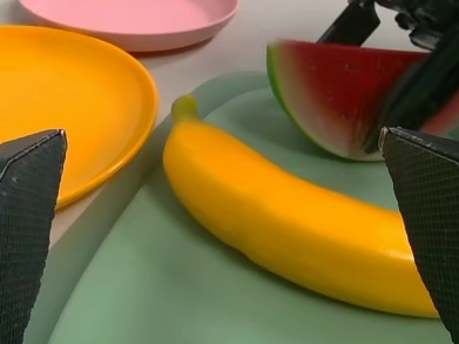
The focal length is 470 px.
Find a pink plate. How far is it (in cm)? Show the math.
Location: (137, 5)
Edge pixels: (24, 5), (236, 5)
Size in the image = 236 - 24 = 212 px
True size: about 18.4 cm
Distance from the camera = focal length * true size / size in the image = 470 * 18.4 / 212 = 40.8 cm
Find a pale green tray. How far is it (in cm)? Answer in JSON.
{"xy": [166, 304], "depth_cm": 17.3}
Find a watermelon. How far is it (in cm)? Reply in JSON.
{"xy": [330, 87], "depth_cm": 23.6}
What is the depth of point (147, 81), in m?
0.288
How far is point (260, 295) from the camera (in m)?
0.178
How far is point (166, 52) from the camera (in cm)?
36.5
